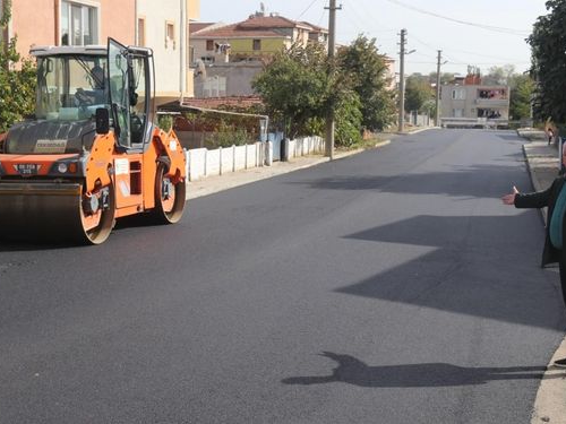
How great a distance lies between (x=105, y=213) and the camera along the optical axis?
13079mm

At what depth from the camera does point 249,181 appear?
2580 cm

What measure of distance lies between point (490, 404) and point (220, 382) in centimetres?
196

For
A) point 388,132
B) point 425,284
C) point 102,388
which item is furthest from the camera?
point 388,132

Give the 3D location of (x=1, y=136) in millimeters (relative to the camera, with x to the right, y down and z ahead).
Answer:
(-4324, -1166, 13341)

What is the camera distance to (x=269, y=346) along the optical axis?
7.52m

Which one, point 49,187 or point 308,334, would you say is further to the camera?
point 49,187

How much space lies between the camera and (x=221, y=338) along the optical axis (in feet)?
25.3

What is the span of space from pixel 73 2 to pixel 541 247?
16242mm

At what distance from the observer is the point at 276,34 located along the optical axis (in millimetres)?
79686

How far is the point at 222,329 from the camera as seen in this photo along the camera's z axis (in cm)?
805

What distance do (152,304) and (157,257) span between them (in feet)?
10.0

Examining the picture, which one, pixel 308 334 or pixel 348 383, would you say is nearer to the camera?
pixel 348 383

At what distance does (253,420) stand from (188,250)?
7.15 metres

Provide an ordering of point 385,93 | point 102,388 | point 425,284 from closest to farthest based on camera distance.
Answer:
point 102,388, point 425,284, point 385,93

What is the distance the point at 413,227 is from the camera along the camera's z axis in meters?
16.0

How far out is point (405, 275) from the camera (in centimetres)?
1116

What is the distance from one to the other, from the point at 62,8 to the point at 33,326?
1834 centimetres

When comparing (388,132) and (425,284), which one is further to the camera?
(388,132)

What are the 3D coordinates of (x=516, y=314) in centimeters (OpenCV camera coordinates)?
(245, 108, 915)

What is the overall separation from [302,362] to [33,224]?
6.33 m

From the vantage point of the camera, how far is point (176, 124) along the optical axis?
3888 cm

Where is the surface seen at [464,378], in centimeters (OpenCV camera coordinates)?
(141, 129, 679)
